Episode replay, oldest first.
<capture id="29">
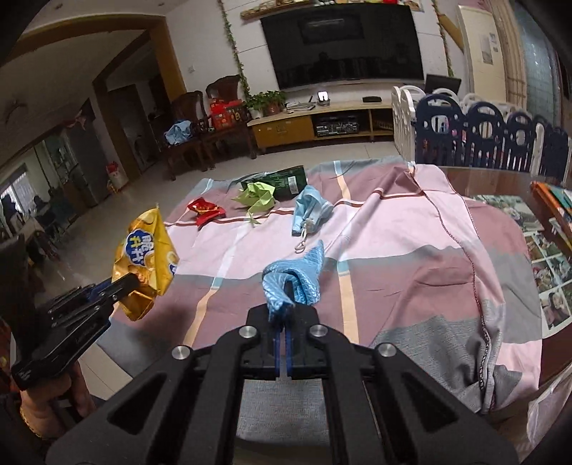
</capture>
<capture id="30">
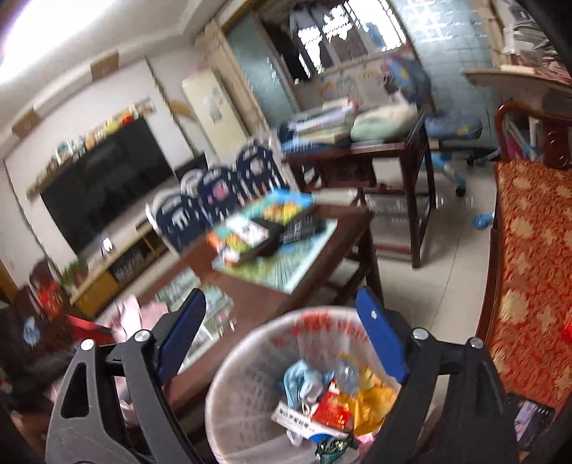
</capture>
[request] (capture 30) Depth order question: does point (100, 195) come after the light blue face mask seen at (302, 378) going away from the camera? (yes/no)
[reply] yes
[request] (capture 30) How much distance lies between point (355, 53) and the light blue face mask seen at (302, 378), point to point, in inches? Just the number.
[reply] 143.1
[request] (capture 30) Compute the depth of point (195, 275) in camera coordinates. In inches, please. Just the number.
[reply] 23.0
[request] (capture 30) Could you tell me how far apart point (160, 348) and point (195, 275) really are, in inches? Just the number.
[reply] 22.0
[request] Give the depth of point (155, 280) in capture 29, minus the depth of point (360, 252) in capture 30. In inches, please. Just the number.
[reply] -14.9
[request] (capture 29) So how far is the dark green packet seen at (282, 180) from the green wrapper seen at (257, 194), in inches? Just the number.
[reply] 2.3
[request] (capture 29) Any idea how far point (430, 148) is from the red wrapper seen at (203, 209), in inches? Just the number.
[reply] 54.3
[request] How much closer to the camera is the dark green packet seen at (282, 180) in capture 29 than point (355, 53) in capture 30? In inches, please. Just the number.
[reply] 73.3
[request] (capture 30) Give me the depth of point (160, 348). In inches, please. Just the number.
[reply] 2.7
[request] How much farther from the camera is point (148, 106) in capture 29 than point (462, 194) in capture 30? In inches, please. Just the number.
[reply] 104.4
